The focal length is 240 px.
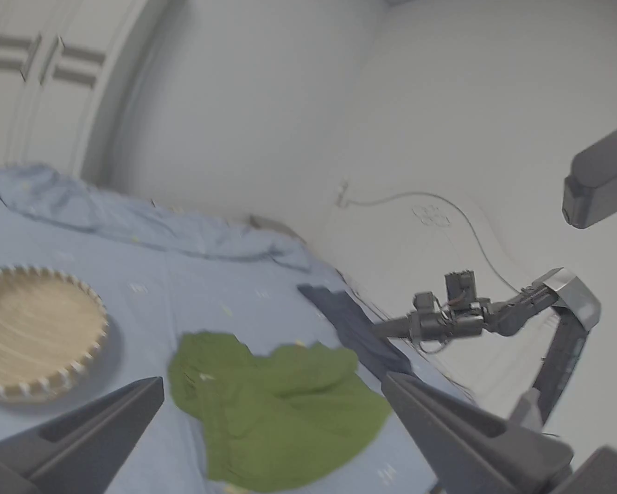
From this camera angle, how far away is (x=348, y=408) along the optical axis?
1.543 ft

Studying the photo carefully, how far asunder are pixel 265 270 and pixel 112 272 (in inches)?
23.94

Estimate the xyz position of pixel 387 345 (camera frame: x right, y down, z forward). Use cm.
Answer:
(29.9, 35.6, 83.1)

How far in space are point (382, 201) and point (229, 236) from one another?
2.880 feet

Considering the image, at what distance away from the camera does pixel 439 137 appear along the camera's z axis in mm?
1155

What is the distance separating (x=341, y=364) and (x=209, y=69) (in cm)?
187.1

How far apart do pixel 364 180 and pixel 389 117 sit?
1.498 ft

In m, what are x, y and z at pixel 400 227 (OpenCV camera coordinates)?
(0.481, -0.104, 1.240)

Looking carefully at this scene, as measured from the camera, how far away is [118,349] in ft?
1.046

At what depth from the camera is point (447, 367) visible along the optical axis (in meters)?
0.871

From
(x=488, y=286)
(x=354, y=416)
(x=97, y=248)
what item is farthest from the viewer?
(x=488, y=286)

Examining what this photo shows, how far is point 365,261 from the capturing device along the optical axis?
1.368 m

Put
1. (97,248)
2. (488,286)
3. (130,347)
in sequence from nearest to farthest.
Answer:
(130,347) → (97,248) → (488,286)

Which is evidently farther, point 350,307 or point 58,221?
point 350,307

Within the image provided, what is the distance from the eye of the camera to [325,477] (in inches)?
11.56

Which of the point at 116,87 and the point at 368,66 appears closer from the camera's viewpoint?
the point at 116,87

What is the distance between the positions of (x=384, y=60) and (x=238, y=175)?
1.468 m

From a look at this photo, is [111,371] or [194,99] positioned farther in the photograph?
[194,99]

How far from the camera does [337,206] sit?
5.469ft

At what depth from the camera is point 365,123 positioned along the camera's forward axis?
163.2cm

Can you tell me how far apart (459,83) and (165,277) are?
164.9cm

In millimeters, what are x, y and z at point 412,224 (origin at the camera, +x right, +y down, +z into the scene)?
(527, -115, 1185)

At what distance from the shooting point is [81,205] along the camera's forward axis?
1.997 ft
